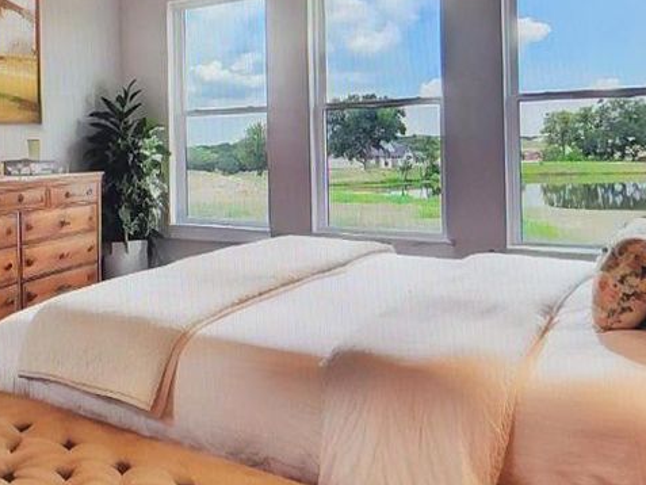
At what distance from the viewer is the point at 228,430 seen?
1.83 meters

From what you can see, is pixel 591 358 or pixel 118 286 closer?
pixel 591 358

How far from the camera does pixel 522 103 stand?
4.30 meters

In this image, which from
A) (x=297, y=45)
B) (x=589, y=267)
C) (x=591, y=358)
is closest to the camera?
(x=591, y=358)

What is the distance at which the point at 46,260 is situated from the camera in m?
4.38

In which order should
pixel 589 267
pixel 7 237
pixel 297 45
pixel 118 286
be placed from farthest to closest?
pixel 297 45 → pixel 7 237 → pixel 589 267 → pixel 118 286

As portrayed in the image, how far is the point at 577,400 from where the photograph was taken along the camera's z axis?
5.56ft

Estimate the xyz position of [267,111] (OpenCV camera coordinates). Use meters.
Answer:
(-0.43, -0.97, 5.00)

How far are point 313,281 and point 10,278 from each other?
7.79ft

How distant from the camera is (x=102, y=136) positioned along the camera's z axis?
5183 mm

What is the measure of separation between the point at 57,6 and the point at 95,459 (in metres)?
4.20

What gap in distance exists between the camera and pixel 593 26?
163 inches

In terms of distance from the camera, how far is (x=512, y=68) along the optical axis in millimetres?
4287

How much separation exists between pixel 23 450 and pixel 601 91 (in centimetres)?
367

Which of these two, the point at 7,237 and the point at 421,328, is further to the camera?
the point at 7,237

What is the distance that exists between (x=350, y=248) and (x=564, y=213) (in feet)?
5.40

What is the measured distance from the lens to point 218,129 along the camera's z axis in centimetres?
530

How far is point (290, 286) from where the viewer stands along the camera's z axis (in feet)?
8.60

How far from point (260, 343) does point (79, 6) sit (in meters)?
4.21

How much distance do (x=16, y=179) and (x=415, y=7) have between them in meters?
2.83

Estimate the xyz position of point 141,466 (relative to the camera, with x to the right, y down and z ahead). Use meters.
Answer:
(-0.47, 0.57, 1.69)

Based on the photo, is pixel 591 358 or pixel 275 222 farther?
pixel 275 222

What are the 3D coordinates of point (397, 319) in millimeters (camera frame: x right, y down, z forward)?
(203, 219, 2026)
